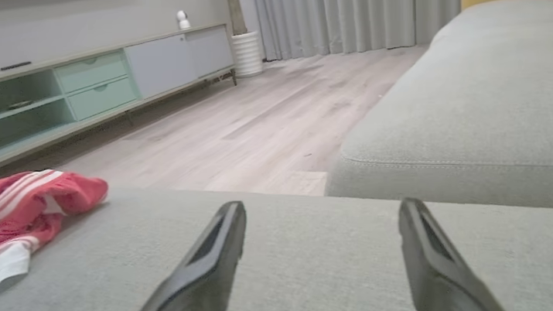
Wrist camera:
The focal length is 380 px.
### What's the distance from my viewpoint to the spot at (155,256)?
1.1 feet

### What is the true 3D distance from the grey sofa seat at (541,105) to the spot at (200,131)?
6.0 feet

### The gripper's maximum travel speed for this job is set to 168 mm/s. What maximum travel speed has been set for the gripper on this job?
The gripper's maximum travel speed is set to 168 mm/s.

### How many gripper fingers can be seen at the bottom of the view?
Two fingers

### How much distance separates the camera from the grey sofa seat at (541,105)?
1.7 feet

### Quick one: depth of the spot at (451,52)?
3.3 feet

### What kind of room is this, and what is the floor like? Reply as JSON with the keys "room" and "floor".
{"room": "living room", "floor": "light wood-look planks"}

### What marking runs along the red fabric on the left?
The red fabric has white stripes on it.

